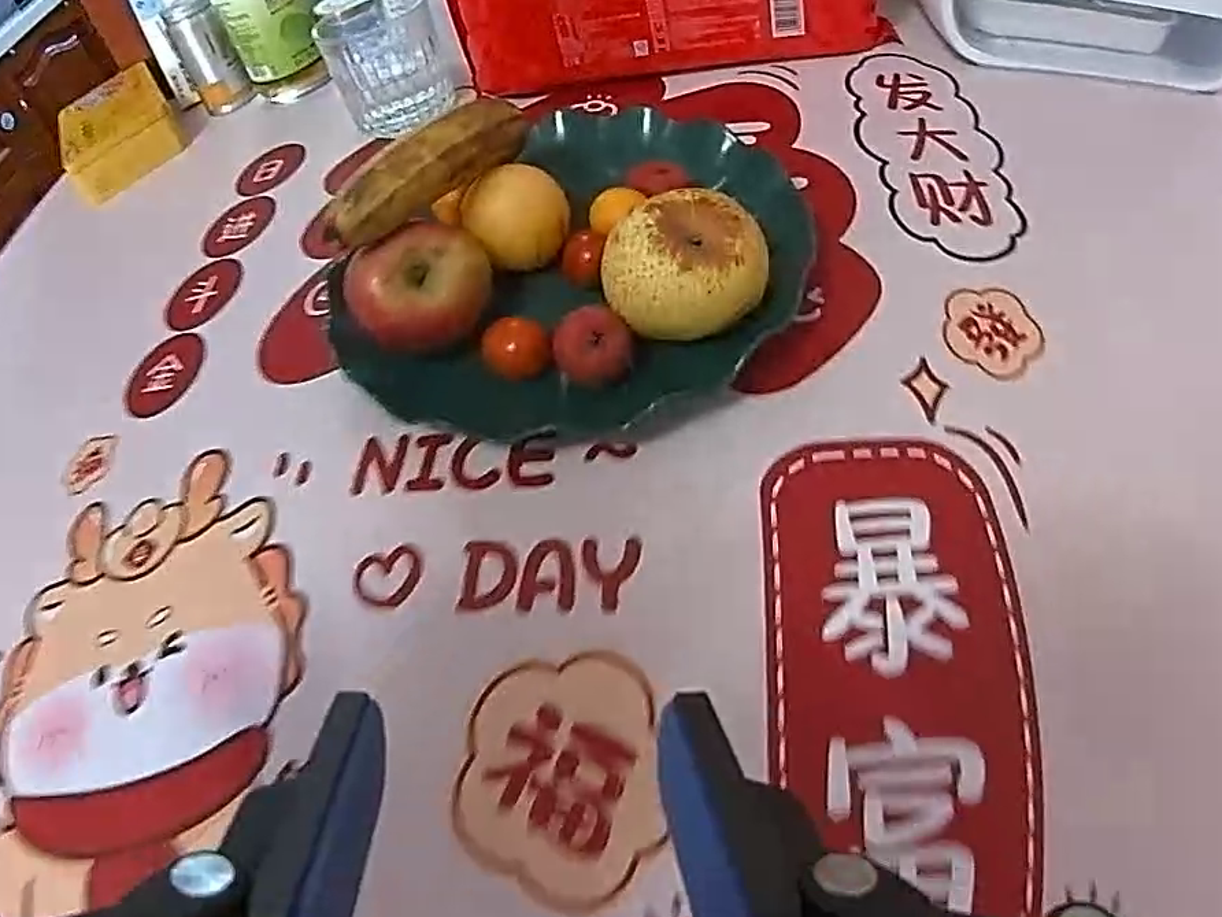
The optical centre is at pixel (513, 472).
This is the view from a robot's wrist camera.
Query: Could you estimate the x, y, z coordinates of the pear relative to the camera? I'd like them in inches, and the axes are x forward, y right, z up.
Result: (12.6, 2.6, 3.6)
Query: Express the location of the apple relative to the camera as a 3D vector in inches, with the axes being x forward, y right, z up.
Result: (14.2, -1.8, 3.6)
